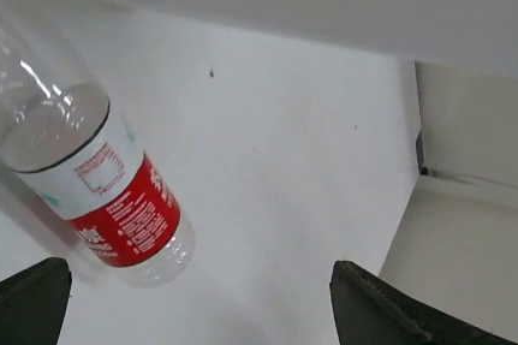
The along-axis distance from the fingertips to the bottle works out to 9.9 cm.
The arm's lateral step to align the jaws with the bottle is 8.7 cm left.
